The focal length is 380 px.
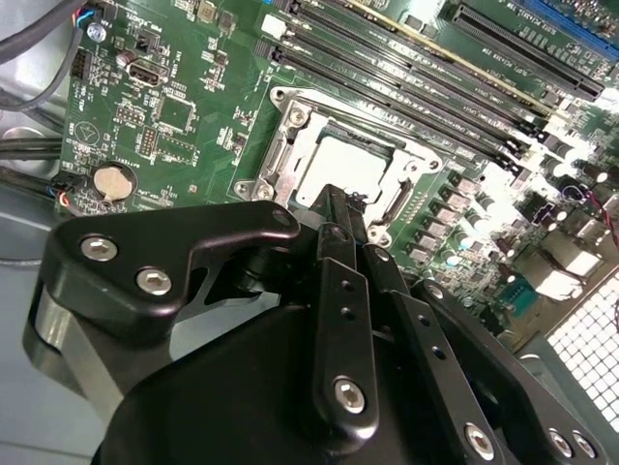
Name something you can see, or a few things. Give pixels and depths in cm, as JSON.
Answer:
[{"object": "chip", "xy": [350, 165], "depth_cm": 20.6}]

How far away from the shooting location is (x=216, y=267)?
94 millimetres

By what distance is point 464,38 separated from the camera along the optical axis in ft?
0.596

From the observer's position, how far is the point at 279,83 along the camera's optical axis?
190 millimetres

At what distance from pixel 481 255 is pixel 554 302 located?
54mm

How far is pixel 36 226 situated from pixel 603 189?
0.330m

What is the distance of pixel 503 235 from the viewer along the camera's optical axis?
24.4 centimetres

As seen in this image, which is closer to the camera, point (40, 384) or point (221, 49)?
point (40, 384)

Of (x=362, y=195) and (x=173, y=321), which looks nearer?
(x=173, y=321)

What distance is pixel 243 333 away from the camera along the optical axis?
0.076 meters

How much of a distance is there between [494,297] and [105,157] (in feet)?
0.876

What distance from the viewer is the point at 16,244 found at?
20.2 centimetres

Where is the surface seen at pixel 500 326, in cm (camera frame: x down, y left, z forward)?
(6.6, -13.1, 25.9)

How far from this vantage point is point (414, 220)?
0.235 meters

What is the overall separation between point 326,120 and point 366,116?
0.022 meters

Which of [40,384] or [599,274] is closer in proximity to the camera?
[40,384]

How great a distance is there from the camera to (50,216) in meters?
0.226

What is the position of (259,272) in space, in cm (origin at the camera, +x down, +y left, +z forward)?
(1.2, 1.4, 10.8)
